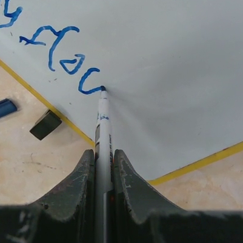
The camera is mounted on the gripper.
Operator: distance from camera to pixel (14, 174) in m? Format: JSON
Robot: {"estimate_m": 0.251}
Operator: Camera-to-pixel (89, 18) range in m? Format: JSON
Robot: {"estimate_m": 0.152}
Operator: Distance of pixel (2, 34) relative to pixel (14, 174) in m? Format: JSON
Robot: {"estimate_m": 0.132}
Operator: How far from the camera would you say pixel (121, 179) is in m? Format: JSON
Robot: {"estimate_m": 0.094}
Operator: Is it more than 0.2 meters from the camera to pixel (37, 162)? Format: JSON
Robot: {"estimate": true}
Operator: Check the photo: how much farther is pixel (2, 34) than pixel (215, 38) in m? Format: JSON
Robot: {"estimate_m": 0.062}
